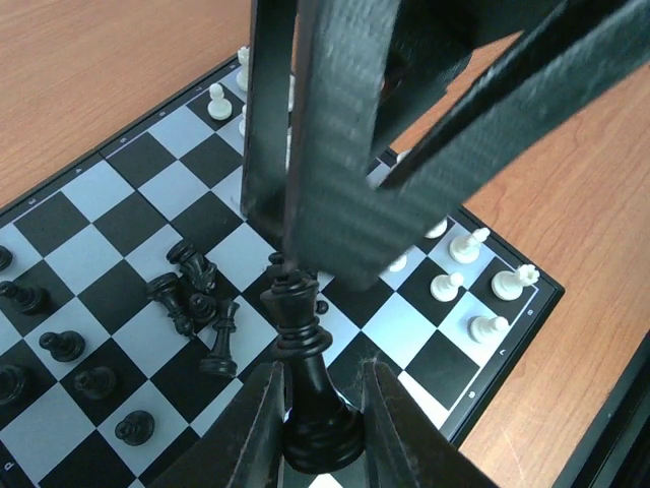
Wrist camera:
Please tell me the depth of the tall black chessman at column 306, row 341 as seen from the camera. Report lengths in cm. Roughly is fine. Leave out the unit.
8
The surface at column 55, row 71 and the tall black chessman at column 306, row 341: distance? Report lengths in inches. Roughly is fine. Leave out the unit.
13
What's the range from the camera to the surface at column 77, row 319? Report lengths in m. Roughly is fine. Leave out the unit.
0.21
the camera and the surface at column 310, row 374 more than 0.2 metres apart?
no
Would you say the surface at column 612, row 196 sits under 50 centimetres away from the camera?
yes
